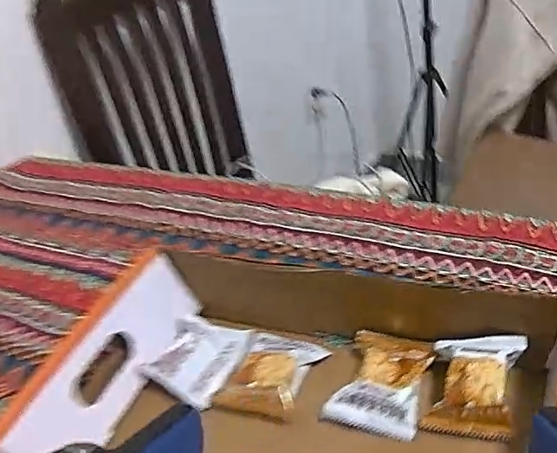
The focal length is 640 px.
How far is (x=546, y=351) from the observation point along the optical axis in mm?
407

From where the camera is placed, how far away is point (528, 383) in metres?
0.408

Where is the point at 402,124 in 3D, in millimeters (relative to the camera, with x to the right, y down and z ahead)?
(382, -322, 1975)

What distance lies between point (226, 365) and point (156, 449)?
36.8cm

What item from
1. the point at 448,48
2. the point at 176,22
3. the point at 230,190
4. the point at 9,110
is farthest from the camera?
the point at 448,48

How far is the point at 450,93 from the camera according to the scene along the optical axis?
1.251 metres

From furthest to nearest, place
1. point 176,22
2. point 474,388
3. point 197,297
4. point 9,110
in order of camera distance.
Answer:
1. point 176,22
2. point 9,110
3. point 197,297
4. point 474,388

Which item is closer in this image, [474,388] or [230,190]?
[474,388]

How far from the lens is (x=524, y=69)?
1082 mm

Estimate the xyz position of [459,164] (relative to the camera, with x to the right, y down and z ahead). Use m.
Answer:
(0.356, -0.126, 1.239)

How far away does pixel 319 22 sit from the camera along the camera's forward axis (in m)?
1.660

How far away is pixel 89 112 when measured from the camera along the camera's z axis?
0.976 metres

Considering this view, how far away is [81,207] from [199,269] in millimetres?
303

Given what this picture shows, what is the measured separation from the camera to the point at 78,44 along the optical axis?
36.98 inches

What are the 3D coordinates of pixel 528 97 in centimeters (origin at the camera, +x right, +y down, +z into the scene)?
(46.3, -24.8, 112.7)

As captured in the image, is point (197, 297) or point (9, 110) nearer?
point (197, 297)

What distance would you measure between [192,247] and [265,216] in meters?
0.081

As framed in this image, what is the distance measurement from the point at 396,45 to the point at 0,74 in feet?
4.277

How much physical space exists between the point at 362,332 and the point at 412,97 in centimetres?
141.0

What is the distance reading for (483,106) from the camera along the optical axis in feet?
3.781

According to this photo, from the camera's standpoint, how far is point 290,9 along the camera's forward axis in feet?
5.022

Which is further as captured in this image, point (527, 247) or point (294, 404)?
point (527, 247)

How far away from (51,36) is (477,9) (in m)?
0.754
